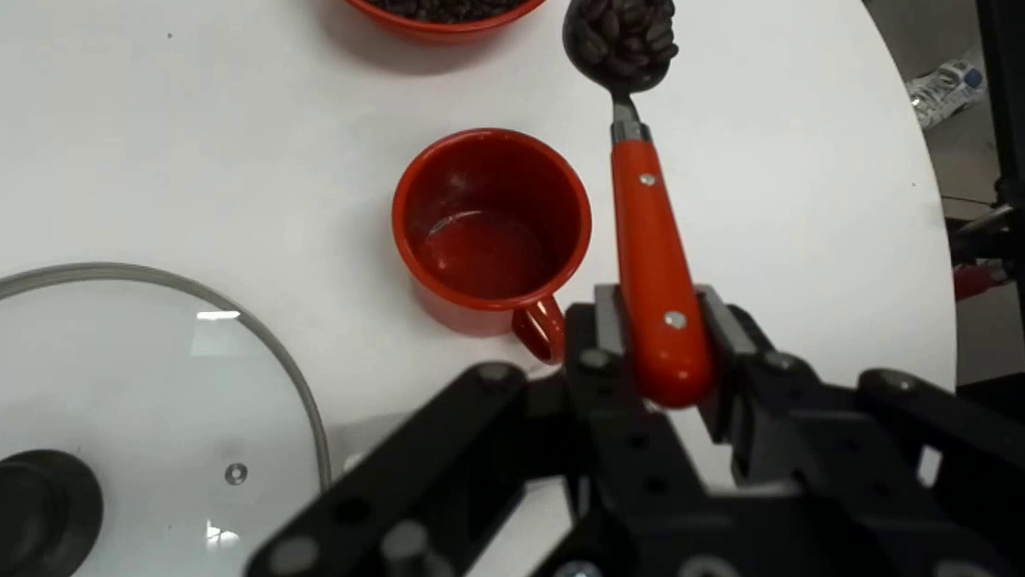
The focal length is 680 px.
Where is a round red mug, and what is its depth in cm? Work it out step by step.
Pixel: (489, 198)
Endpoints: (465, 333), (510, 131)
Apparent size = sqrt((510 - 465)^2 + (333 - 131)^2) = 207 px
Actual size: about 11.0 cm
Depth = focal length * actual size / apparent size = 680 * 11.0 / 207 = 36.1 cm
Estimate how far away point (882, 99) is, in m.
0.466
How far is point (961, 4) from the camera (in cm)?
148.1
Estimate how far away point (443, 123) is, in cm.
42.2
